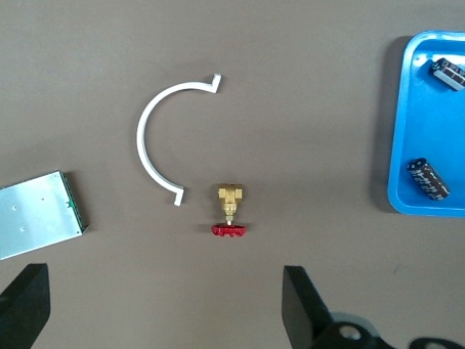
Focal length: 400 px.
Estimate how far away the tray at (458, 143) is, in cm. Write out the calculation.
Actual span ≈ 26.4 cm
Edges: (450, 217), (459, 32)
Span in the image = √((459 - 450)² + (217 - 32)²) = 185 px
Depth = focal length · actual span / span in the image = 400 · 26.4 / 185 = 57.1 cm
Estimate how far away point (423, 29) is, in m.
0.57
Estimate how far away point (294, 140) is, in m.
0.59
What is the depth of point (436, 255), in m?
0.61
